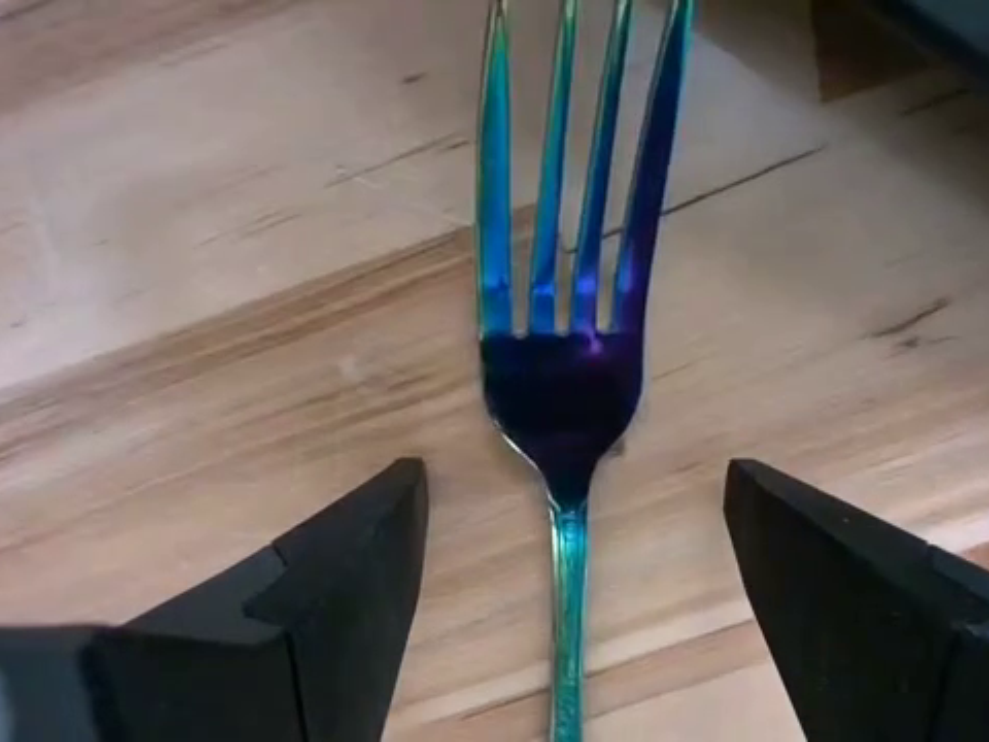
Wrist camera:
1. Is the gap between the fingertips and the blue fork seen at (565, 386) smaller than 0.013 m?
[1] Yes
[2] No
2
